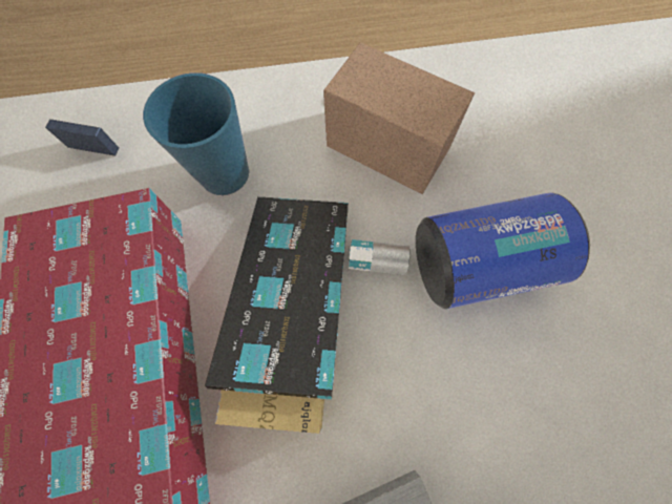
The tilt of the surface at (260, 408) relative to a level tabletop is 0°.
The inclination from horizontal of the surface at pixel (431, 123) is 0°.
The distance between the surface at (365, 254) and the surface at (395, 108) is 12 cm.
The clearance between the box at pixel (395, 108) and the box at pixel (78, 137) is 21 cm.
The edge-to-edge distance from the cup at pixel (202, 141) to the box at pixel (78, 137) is 9 cm.
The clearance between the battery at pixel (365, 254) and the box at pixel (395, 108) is 6 cm.
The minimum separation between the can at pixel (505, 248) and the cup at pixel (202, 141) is 16 cm.
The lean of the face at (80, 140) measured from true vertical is 0°.
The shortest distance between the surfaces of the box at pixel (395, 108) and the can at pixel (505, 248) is 4 cm.
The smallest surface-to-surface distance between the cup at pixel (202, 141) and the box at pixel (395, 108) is 7 cm.
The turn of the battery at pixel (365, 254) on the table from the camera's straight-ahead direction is 81°.
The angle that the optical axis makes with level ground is 70°.
